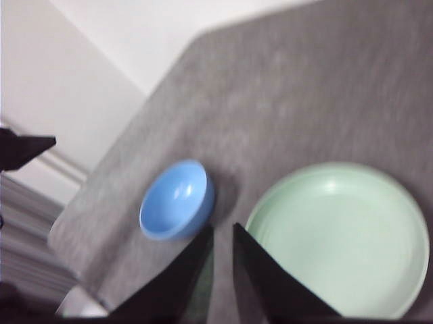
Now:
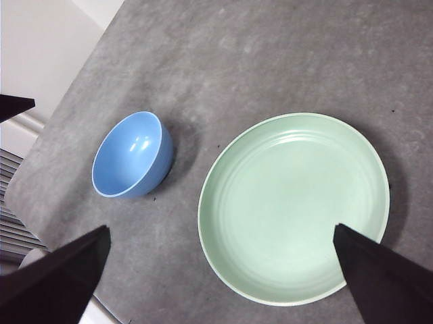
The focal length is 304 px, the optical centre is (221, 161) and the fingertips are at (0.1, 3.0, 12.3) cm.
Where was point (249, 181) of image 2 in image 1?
[288, 228]
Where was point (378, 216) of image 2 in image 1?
[415, 270]
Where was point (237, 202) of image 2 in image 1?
[277, 247]
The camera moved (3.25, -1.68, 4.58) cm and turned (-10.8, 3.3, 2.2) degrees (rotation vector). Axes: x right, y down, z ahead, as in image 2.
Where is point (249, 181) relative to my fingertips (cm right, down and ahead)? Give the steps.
Same point in image 1: (288, 228)
Lens distortion: small
With the camera's turn undone = (288, 228) rotated by (10.8, -3.3, -2.2) degrees = (270, 167)
Shift in x = 270 - 249 = 21 px
Pixels from centre = 270 - 221 = 49 px
Depth = (focal length * move right - pixels from centre * move ahead) / shift = (304 * 3.25 - 49 * 4.58) / 21 = (988 - 224.42) / 21 = 763.58 / 21 = 36.4 cm
Right of the camera = (x - centre x) * depth / focal length = (249 - 221) * 36.4 / 304 = 3.4 cm
Down from the camera = (y - centre y) * depth / focal length = (181 - 161) * 36.4 / 304 = 2.4 cm
Offset = (right, down, depth) - fingertips = (3.4, 2.4, 36.4) - (0.1, 3.0, 12.3) = (3.3, -0.6, 24.1) cm
If I closed now, would that point be between the fingertips? no
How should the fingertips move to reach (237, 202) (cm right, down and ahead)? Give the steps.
Same point in image 1: (277, 247)
Lens distortion: small
With the camera's turn undone = (277, 247) rotated by (10.8, -3.3, -2.2) degrees = (260, 185)
Shift in x = 260 - 237 = 23 px
Pixels from centre = 260 - 221 = 39 px
Depth = (focal length * move right - pixels from centre * move ahead) / shift = (304 * 3.25 - 39 * 4.58) / 23 = (988 - 178.62) / 23 = 809.38 / 23 = 35.2 cm
Right of the camera = (x - centre x) * depth / focal length = (237 - 221) * 35.2 / 304 = 1.9 cm
Down from the camera = (y - centre y) * depth / focal length = (202 - 161) * 35.2 / 304 = 4.7 cm
Offset = (right, down, depth) - fingertips = (1.9, 4.7, 35.2) - (0.1, 3.0, 12.3) = (1.8, 1.7, 22.9) cm
If I closed now, would that point be between the fingertips? no
